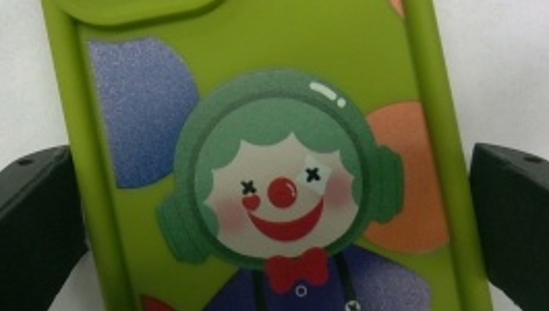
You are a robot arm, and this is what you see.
[request] Find a green phone case and give the pixel. If it isn't there, say skip.
[reply] [282, 71]
[request] For this image, determine the depth of pixel [351, 183].
[reply] Somewhere near 9.4 cm.
[request] Which of pixel [473, 17] and pixel [77, 52] is at the front, depth-wise?
[reply] The closer one is pixel [77, 52].
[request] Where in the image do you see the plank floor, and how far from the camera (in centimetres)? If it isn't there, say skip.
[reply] skip
